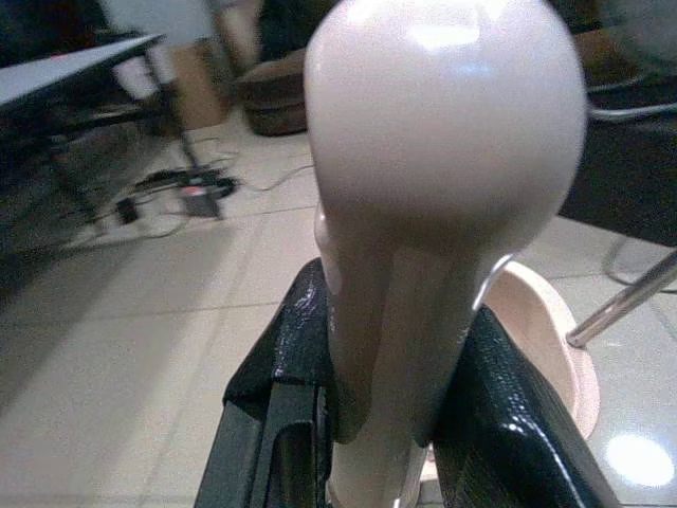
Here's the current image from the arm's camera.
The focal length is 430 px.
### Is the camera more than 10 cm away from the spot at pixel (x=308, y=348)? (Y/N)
N

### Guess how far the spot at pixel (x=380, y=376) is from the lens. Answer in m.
0.062

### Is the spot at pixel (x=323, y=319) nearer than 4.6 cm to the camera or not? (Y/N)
N

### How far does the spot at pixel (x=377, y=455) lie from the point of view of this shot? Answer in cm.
7.4

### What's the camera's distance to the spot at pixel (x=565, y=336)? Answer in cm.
42.7

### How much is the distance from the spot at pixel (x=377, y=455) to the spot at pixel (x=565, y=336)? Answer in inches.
16.4

